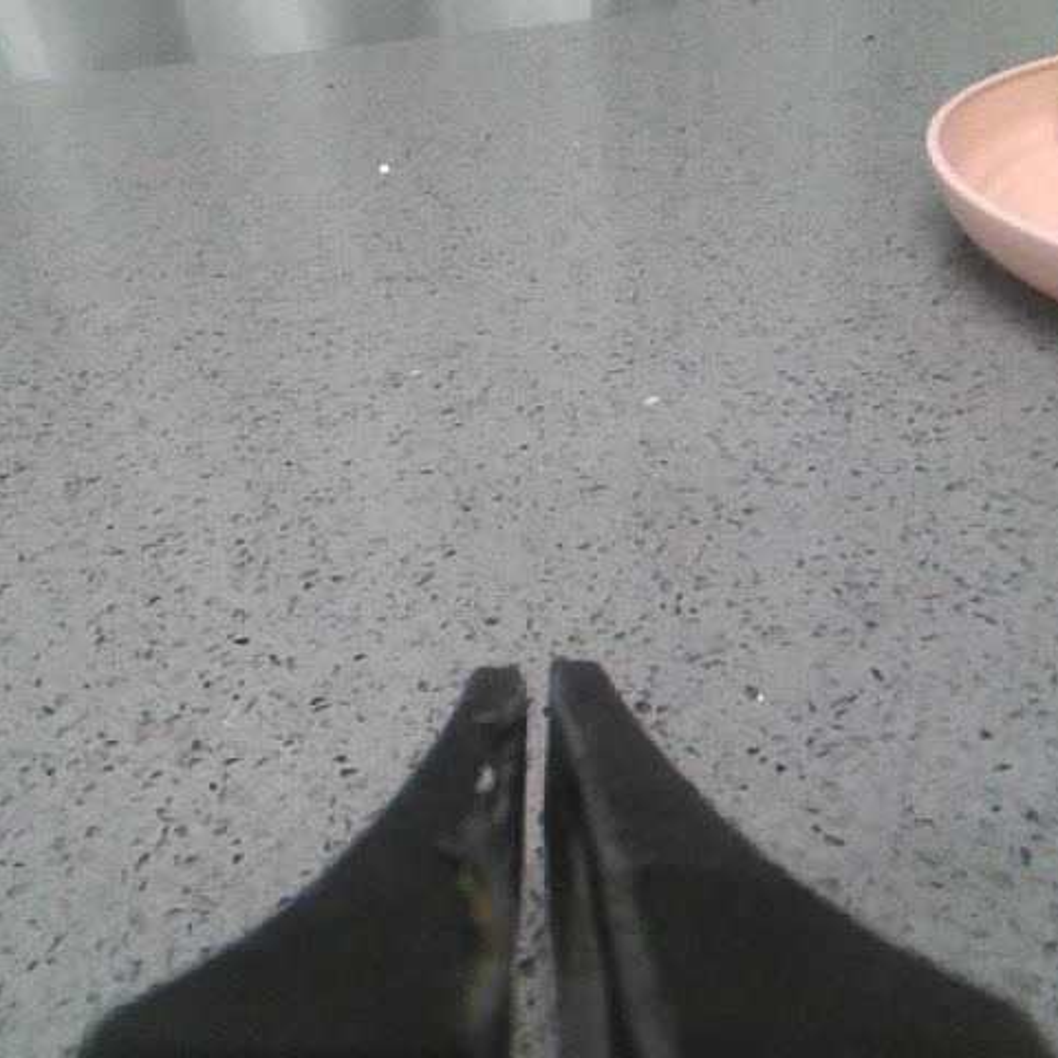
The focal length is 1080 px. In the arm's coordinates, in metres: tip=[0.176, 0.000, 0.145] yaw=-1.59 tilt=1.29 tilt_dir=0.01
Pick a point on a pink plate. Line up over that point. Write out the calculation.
Pink plate: pixel (1043, 197)
Where the gripper would land: (538, 984)
Error right in the image ≈ 0.144 m
Error up in the image ≈ 0.222 m
Image right, in the arm's axes = (cos(yaw), sin(yaw)) = (cos(-1.59), sin(-1.59)) = (-0.019, -1.000)
Image up, in the arm's axes = (-sin(yaw), cos(yaw)) = (1.000, -0.019)
Move = error right × image right + error up × image up = 0.144 × (-0.019, -1.000) + 0.222 × (1.000, -0.019) = (0.219, -0.148) m
New position = tip + move = (0.176, 0.000) + (0.219, -0.148) = (0.395, -0.148) m
Distance to move = √(0.219² + (-0.148)²) = 0.264 m
Lined up before moving (within 0.02 m)? 0.264 ≥ 0.02, so no
